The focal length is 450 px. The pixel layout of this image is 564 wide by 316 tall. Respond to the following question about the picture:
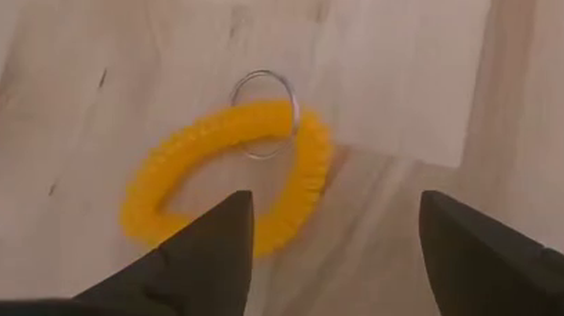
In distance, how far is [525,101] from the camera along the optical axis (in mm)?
128

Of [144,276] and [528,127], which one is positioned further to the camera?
[528,127]

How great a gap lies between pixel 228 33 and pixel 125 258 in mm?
72

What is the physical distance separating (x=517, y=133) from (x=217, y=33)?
9.3 cm

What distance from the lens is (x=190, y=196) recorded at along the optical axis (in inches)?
5.15

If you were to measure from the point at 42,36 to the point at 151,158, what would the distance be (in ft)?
0.17

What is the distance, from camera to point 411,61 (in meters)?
0.13

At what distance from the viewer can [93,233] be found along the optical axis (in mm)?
132

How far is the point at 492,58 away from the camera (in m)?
0.13

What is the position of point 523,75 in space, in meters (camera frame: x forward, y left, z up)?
(0.128, -0.071, 0.025)

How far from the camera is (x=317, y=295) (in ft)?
0.42

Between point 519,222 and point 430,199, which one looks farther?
point 519,222

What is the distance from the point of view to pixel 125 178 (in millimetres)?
133

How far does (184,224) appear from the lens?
0.13 metres

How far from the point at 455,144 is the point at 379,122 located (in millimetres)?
23

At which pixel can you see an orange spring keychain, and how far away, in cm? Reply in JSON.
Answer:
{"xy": [223, 174], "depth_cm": 13.1}

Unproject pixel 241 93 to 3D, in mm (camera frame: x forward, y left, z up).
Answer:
(132, 12, 19)

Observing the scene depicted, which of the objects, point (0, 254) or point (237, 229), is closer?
point (237, 229)
